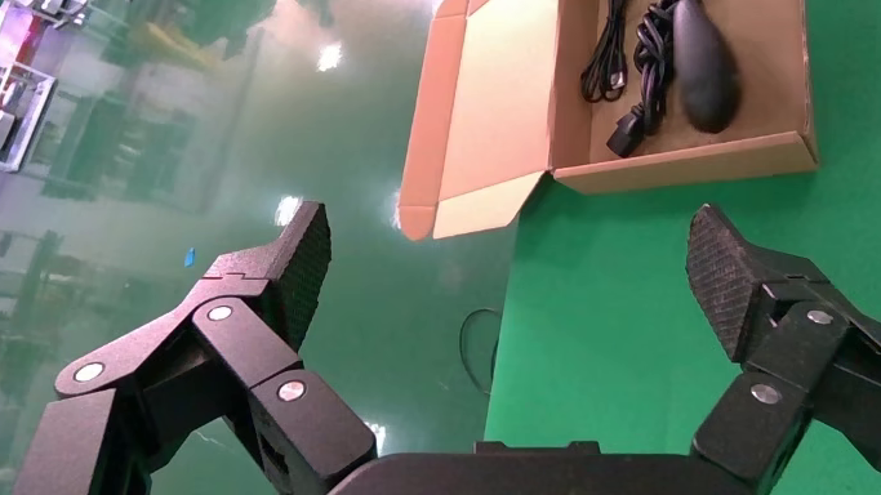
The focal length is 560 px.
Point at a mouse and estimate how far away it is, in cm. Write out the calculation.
Location: (707, 72)
Edges: (675, 67), (735, 60)
Size in the image = sqrt((735 - 675)**2 + (67 - 60)**2) = 60 px
Actual size ~ 4.3 cm
Distance = focal length * actual size / size in the image = 560 * 4.3 / 60 = 40.1 cm
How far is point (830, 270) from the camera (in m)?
0.357
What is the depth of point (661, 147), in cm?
46.1
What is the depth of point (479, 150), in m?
0.574
